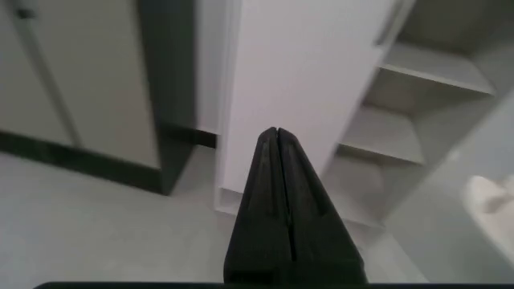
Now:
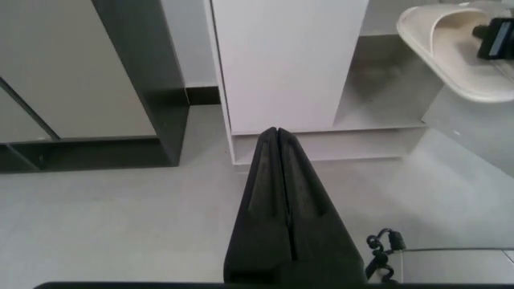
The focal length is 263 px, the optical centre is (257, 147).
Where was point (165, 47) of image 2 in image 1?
[188, 98]
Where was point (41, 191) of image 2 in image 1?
[49, 184]
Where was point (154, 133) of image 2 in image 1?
[156, 168]
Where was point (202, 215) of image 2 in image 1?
[174, 247]
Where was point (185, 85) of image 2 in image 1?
[196, 127]
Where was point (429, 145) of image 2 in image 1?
[388, 241]
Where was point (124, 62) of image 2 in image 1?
[149, 116]
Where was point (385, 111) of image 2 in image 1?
[352, 205]
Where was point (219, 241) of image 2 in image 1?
[181, 275]
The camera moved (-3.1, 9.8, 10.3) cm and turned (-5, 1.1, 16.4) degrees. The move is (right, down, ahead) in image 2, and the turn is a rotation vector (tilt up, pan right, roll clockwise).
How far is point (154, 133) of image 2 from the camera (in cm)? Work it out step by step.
Match in image 1: (156, 168)
Lens distortion: small
With the camera's turn undone = (156, 168) rotated by (5, -1.1, -16.4) degrees = (158, 174)
Parallax in y = 174 - 133 = 41 px
Pixels from centre = 174 - 147 = 27 px
Depth = (focal length * move down - pixels from centre * move ahead) / parallax = (263 * 9.8 - 27 * 10.3) / 41 = (2577.4 - 278.1) / 41 = 2299.3 / 41 = 56.1 cm
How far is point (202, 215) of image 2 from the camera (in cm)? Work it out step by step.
Match in image 1: (174, 247)
Lens distortion: small
With the camera's turn undone = (174, 247) rotated by (5, -1.1, -16.4) degrees = (199, 242)
Parallax in y = 242 - 215 = 27 px
Pixels from centre = 242 - 147 = 95 px
Depth = (focal length * move down - pixels from centre * move ahead) / parallax = (263 * 9.8 - 95 * 10.3) / 27 = (2577.4 - 978.5) / 27 = 1598.9 / 27 = 59.2 cm
